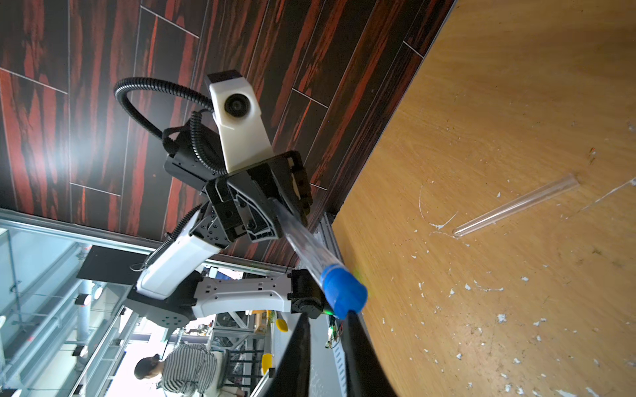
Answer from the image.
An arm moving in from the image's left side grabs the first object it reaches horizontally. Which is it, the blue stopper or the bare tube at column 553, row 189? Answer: the blue stopper
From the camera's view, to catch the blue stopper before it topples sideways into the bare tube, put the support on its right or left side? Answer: right
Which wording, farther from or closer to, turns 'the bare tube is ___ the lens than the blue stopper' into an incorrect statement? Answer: closer to
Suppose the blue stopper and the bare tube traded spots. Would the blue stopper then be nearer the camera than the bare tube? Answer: no
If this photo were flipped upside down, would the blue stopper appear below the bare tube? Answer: no
